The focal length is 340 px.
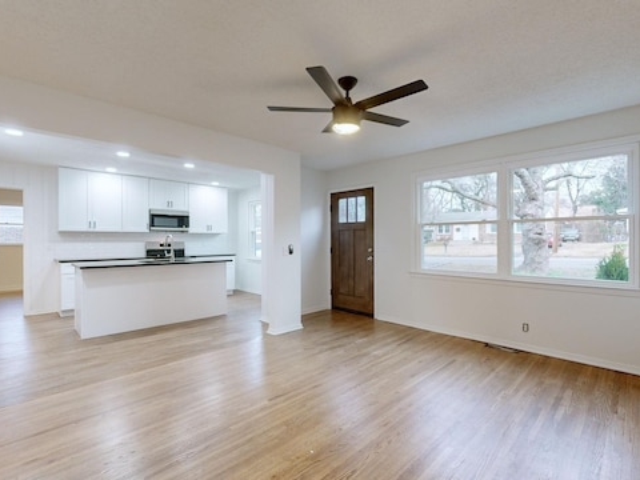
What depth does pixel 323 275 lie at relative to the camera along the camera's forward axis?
623 centimetres

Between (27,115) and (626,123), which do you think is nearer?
(27,115)

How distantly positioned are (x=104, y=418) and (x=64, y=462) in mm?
490

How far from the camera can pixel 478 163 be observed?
4.34 metres

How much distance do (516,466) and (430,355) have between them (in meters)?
1.83

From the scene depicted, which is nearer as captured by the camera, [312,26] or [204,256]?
[312,26]

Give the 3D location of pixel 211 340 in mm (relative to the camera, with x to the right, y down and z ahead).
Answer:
(-1365, 1261, 4244)

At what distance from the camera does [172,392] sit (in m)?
2.83

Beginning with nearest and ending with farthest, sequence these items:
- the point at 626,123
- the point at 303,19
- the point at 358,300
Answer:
1. the point at 303,19
2. the point at 626,123
3. the point at 358,300

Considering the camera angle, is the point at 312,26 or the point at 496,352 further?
the point at 496,352

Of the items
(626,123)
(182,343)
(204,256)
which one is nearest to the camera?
(626,123)

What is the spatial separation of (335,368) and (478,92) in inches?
112

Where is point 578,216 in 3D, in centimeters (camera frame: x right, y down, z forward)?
(271, -25, 363)

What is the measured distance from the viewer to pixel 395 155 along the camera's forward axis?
511cm

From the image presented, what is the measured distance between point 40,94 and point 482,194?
4.70m

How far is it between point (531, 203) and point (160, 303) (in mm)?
5002

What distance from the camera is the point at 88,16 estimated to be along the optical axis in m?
1.91

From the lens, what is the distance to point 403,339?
4.39 m

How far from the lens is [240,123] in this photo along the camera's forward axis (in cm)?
365

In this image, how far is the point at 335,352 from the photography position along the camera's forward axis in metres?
3.86

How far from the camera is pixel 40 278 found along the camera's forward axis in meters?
5.61

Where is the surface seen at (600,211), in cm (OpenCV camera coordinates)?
(284, -29, 350)

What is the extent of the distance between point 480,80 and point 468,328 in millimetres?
3023
